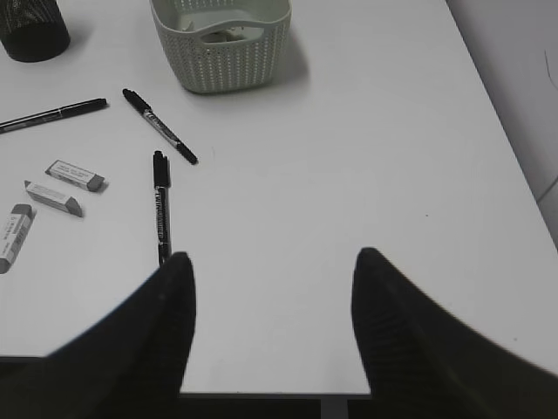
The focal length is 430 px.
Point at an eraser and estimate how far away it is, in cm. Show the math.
Location: (61, 201)
Opposite edges: (26, 189), (80, 208)
Size in pixels = sqrt((80 - 26)^2 + (208 - 189)^2) = 57 px
Physical size: about 5.4 cm
Distance from the camera = focal length * physical size / size in pixels = 430 * 5.4 / 57 = 40.7 cm
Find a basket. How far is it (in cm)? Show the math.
Location: (223, 45)
Opposite edges: (162, 46), (284, 46)
Size in pixels = 284 - 162 = 122 px
Physical size: about 13.4 cm
Distance from the camera = focal length * physical size / size in pixels = 430 * 13.4 / 122 = 47.2 cm
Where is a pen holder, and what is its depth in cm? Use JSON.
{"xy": [33, 32], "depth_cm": 51.9}
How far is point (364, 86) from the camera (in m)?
0.531
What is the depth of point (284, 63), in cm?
55.4
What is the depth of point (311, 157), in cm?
45.9
